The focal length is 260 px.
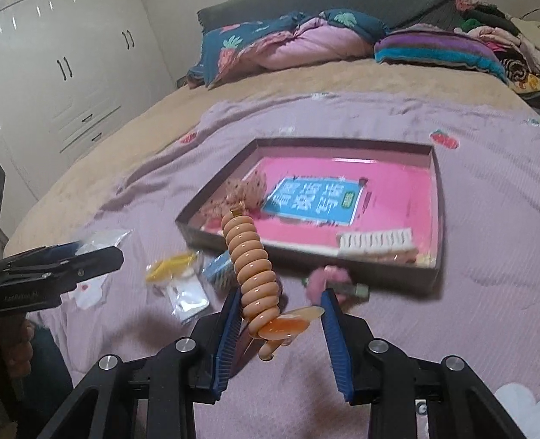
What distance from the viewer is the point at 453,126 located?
404 millimetres

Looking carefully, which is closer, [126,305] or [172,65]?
[126,305]

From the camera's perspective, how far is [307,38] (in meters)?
1.085

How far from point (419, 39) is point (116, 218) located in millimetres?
1267

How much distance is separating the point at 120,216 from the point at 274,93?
2.107 ft

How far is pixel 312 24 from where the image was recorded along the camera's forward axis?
1.084 m

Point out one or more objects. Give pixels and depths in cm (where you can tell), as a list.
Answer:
- clear bag [168, 268]
- clear sleeve [189, 298]
- lilac blanket [499, 214]: 23.0 cm

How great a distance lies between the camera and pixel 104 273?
16.2 cm

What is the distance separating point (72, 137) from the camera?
1702 mm

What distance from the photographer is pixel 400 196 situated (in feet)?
1.005

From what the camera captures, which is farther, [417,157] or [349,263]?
[417,157]

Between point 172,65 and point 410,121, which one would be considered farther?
point 172,65

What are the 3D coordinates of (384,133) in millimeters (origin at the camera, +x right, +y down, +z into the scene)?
(205, -158, 429)

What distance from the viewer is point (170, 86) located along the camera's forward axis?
8.448 feet

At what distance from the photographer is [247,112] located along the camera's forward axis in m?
0.651

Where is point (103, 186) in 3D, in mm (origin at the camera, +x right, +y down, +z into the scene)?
(-479, -100, 644)

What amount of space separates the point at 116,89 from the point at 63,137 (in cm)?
70.4

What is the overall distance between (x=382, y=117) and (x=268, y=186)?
0.300m
